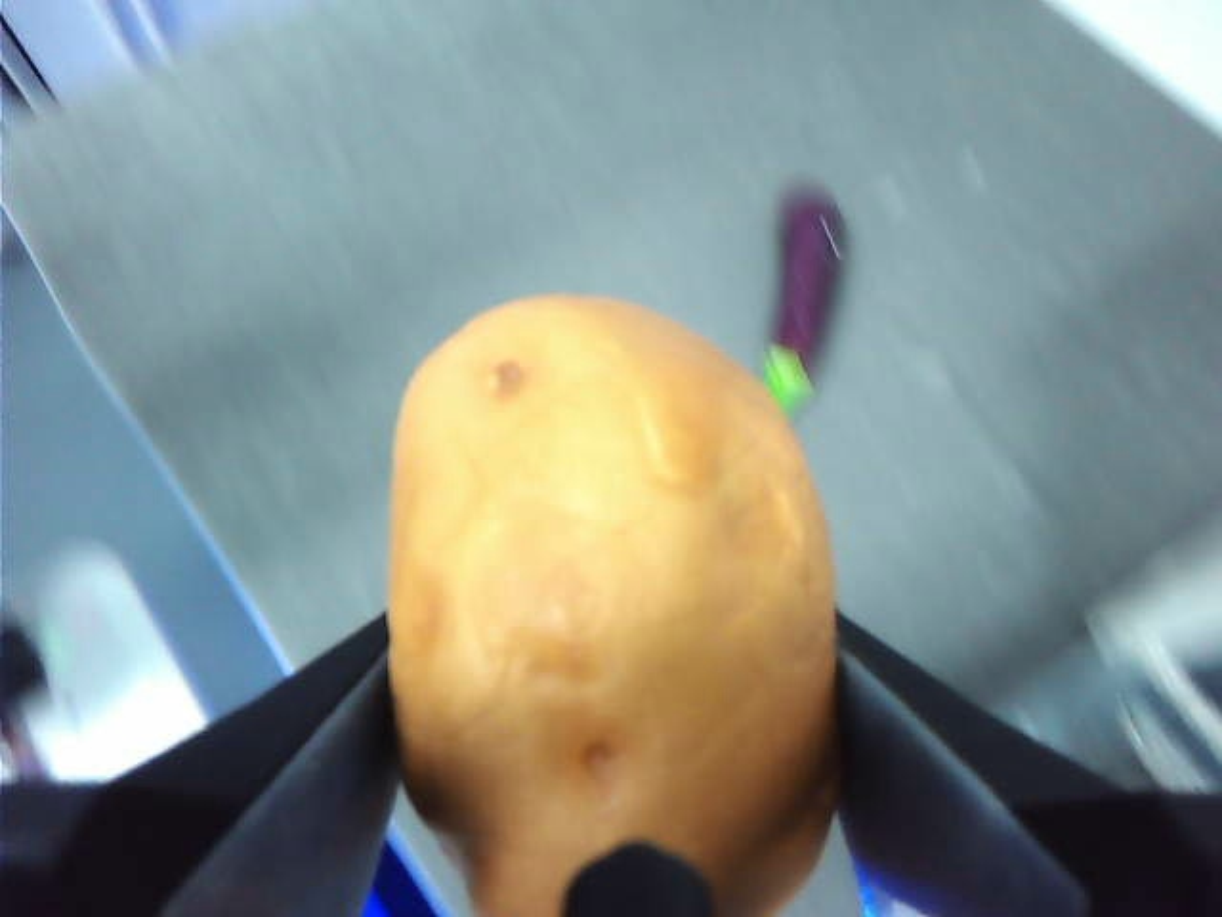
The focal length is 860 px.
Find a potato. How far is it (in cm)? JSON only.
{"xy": [611, 612], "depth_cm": 8.4}
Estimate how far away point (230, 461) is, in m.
0.52
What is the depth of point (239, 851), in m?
0.08
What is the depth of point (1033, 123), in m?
0.67
